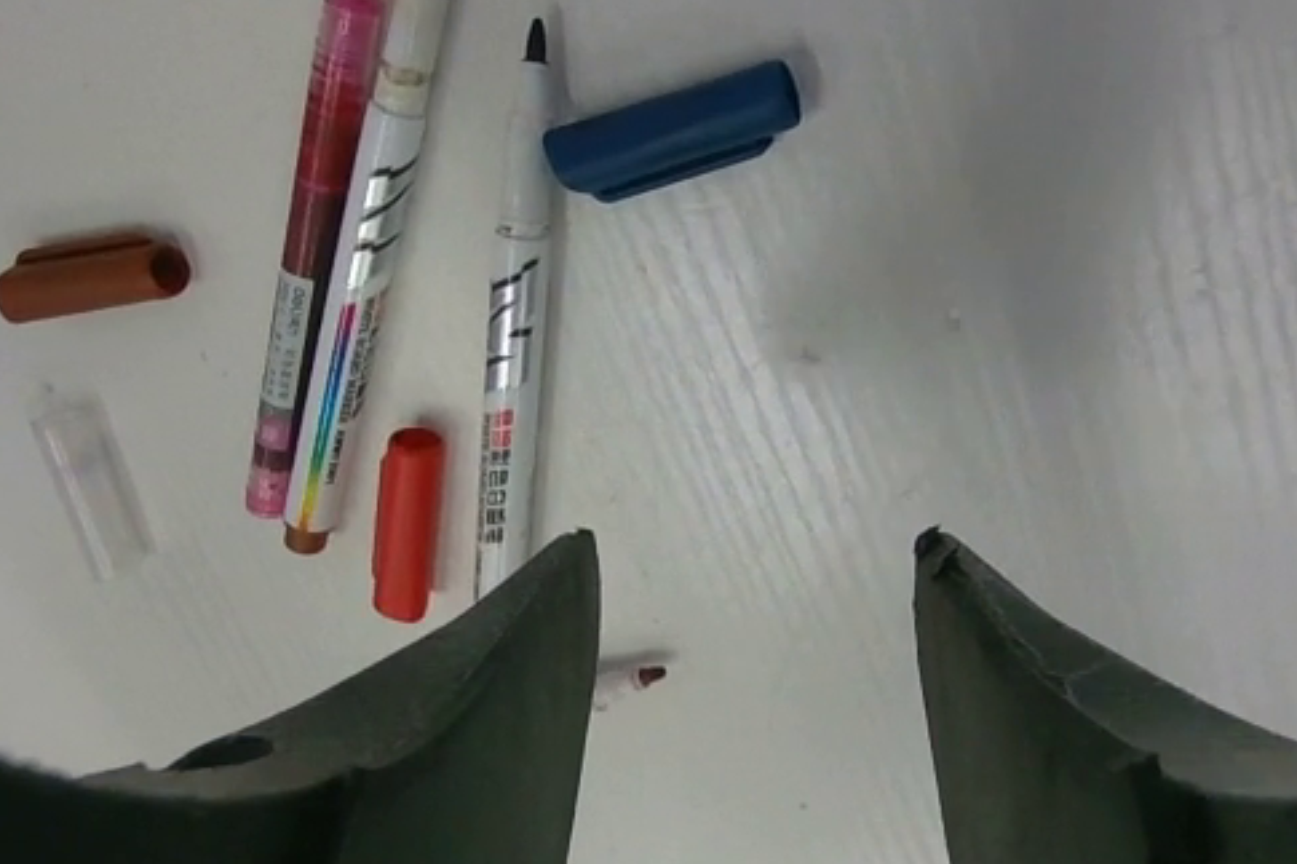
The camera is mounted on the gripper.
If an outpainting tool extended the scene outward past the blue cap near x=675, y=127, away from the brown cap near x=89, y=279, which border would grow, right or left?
right
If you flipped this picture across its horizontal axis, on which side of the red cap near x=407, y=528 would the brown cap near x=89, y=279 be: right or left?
left
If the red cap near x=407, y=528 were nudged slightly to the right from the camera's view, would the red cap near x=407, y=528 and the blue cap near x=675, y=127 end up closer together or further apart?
closer together
